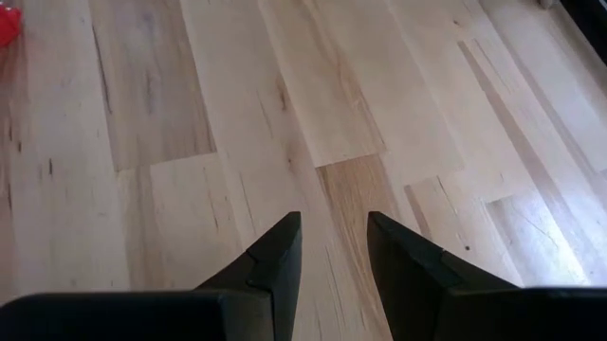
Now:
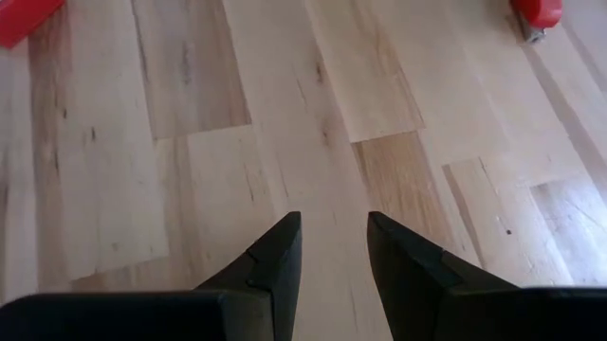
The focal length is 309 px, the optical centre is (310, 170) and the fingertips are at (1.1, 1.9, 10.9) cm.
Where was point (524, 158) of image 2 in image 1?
[479, 176]
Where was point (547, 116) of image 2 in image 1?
[499, 135]
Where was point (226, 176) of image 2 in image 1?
[190, 205]
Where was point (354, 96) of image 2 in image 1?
[317, 121]
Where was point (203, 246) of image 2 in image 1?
[167, 276]
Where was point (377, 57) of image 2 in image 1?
[340, 83]
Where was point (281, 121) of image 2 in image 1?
[246, 149]
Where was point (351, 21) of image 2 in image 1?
[313, 49]
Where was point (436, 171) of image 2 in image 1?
[398, 192]
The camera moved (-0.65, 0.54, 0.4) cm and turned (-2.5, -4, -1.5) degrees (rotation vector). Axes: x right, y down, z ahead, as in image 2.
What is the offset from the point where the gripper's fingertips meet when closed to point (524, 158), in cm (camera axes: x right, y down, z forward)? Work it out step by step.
In image 1: (479, 176)
Lens distortion: small
Corrected for the turn = (479, 176) rotated by (2.5, 4, 1.5) degrees = (508, 167)
Shift in x = 508 − 524 = -16 px
Pixels from centre = 508 − 310 = 198 px
Depth = (focal length × move right − pixels from centre × move ahead) / shift = (309 × (-0.65) − 198 × 0.4) / (-16) = (-200.85 − 79.2) / (-16) = -280.05 / (-16) = 17.5 cm
Right of the camera = (x − centre x) × depth / focal length = (524 − 310) × 17.5 / 309 = 12.1 cm
Down from the camera = (y − centre y) × depth / focal length = (158 − 170) × 17.5 / 309 = -0.7 cm
Offset = (right, down, depth) − fingertips = (12.1, -0.7, 17.5) − (1.1, 1.9, 10.9) = (11.0, -2.6, 6.6) cm
Between the fingers? no
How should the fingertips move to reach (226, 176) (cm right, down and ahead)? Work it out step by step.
In image 1: (190, 205)
Lens distortion: small
Corrected for the turn = (190, 205) rotated by (2.5, 4, 1.5) degrees = (214, 188)
Shift in x = 214 − 226 = -12 px
Pixels from centre = 214 − 310 = -96 px
Depth = (focal length × move right − pixels from centre × move ahead) / shift = (309 × (-0.65) − (-96) × 0.4) / (-12) = (-200.85 − (-38.4)) / (-12) = -162.45 / (-12) = 13.5 cm
Right of the camera = (x − centre x) × depth / focal length = (226 − 310) × 13.5 / 309 = -3.7 cm
Down from the camera = (y − centre y) × depth / focal length = (176 − 170) × 13.5 / 309 = 0.3 cm
Offset = (right, down, depth) − fingertips = (-3.7, 0.3, 13.5) − (1.1, 1.9, 10.9) = (-4.8, -1.6, 2.6) cm
Between the fingers? no
